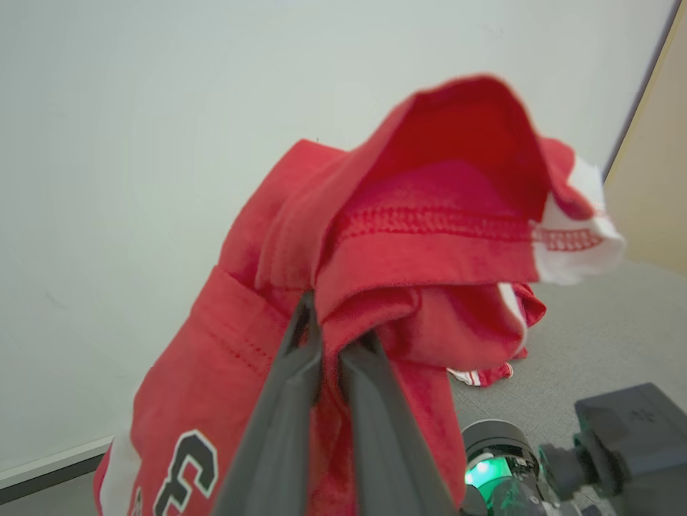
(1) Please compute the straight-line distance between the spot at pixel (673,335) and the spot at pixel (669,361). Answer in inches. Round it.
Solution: ~4 in.
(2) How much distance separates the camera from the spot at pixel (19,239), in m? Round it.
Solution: ~0.39 m.
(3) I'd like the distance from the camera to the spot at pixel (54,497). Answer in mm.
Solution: ~517 mm.
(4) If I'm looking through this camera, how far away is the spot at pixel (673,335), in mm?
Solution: ~675 mm.
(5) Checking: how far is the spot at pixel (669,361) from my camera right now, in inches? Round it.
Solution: ~24 in.
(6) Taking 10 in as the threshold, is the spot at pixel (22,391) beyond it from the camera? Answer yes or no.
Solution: Yes.
